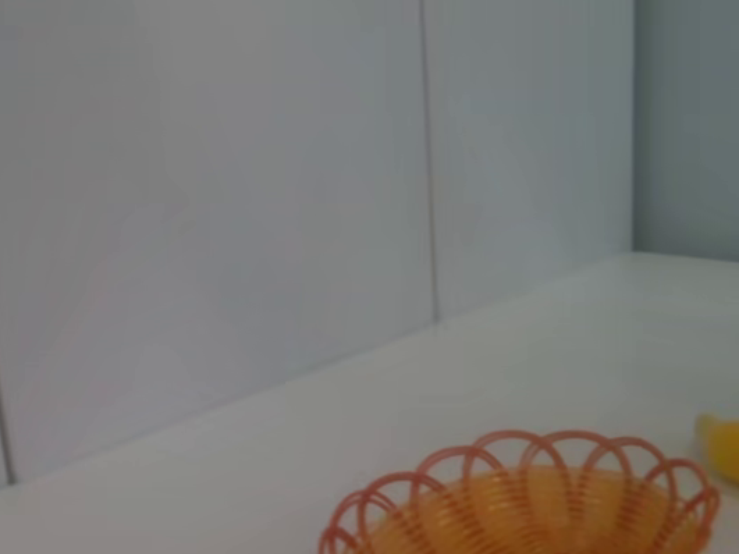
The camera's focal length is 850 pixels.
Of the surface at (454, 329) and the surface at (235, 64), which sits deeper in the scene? surface at (454, 329)
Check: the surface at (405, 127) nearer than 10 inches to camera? Nope.
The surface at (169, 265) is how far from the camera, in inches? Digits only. 22.1
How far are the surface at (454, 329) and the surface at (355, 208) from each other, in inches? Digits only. 6.2
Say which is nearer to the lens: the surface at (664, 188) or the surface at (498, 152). surface at (498, 152)
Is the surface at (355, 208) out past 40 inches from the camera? Nope.
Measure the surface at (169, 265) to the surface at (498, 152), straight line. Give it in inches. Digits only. 14.5
